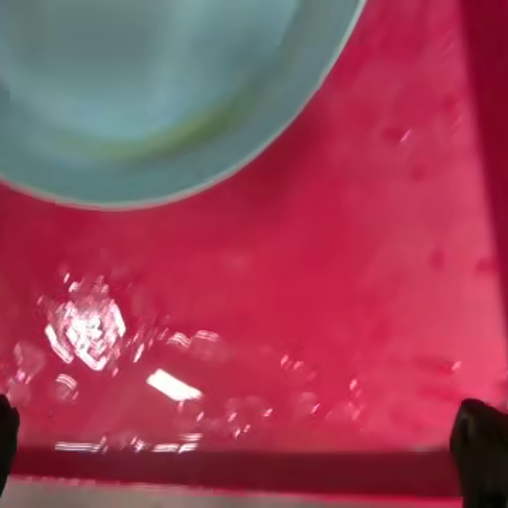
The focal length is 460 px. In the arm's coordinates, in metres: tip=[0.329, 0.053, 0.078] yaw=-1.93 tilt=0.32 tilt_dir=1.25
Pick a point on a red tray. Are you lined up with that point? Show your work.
Red tray: at (258, 326)
Spot straight below the gripper: (305, 255)
Error right in the image: about -0.017 m
Error up in the image: about -0.035 m
Image right, in the arm's axes = (cos(yaw), sin(yaw)) = (cos(-1.93), sin(-1.93)) = (-0.352, -0.936)
Image up, in the arm's axes = (-sin(yaw), cos(yaw)) = (0.936, -0.352)
Move = error right * image right + error up * image up = -0.017 * (-0.352, -0.936) + (-0.035) * (0.936, -0.352) = (-0.027, 0.028) m
Goal = tip + move = (0.329, 0.053) + (-0.027, 0.028) = (0.302, 0.081) m
Distance to move = sqrt((-0.027)^2 + 0.028^2) = 0.039 m
Lined up (within 0.02 m)? 0.039 >= 0.02, so no
